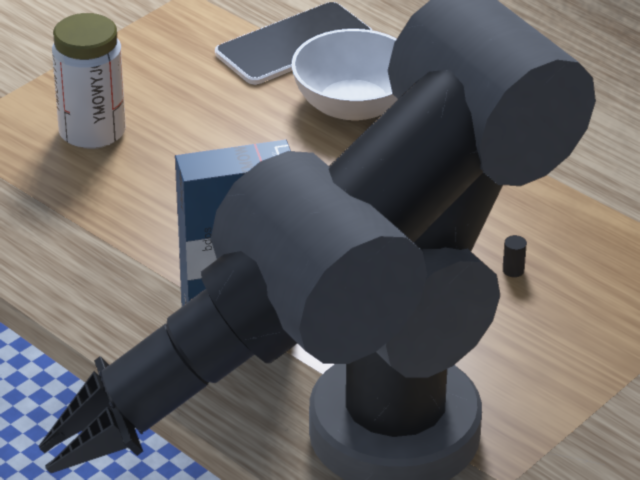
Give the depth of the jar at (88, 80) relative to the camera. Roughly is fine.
~2.0 m
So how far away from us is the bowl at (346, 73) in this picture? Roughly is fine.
~2.1 m
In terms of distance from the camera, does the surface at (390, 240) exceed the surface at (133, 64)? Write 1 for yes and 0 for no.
0
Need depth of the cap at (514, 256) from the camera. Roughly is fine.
~1.9 m
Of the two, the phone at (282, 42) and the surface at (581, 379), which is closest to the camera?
The surface at (581, 379)
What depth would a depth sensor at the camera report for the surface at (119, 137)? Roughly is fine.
~2.1 m
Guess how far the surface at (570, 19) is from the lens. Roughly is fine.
~2.2 m
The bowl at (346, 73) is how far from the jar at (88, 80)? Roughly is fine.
~0.3 m
